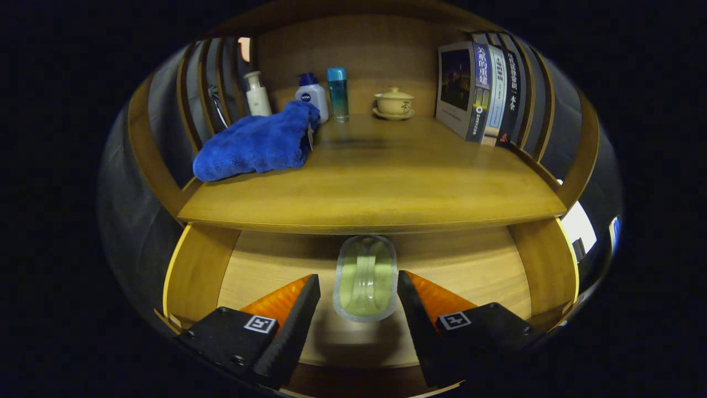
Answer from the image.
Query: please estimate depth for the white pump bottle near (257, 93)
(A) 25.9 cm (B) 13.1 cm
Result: A
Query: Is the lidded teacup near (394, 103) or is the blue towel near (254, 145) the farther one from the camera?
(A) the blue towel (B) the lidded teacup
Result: B
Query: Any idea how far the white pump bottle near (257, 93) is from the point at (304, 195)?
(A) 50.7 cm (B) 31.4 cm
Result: B
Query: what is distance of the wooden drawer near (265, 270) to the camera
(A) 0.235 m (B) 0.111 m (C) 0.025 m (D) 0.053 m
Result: A
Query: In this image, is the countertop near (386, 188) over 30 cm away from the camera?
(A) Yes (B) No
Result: B
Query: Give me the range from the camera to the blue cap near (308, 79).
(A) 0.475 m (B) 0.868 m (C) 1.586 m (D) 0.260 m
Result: D
